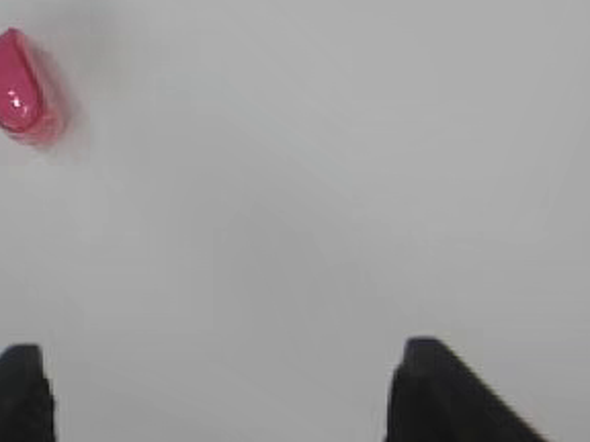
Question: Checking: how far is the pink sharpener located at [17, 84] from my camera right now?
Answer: 321 mm.

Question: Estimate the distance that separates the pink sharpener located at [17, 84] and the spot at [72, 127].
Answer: 39 mm.

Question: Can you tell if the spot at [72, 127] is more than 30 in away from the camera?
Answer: No.

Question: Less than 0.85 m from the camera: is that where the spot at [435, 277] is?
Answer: Yes.

